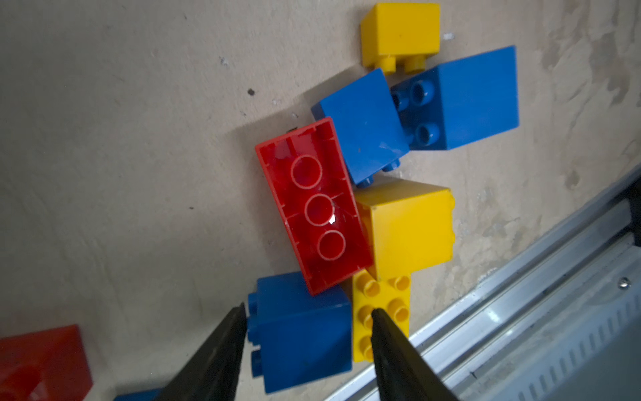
Relative to my gripper, is the yellow brick at pixel column 399, row 27 on the left or the right?

right

Sideways adjustment for the blue brick at pixel column 361, row 110 in centimetres?

right 2.4

How far across, left or right, is the blue lego at pixel column 299, row 326 from the jaws in centimetres?

left 0.3

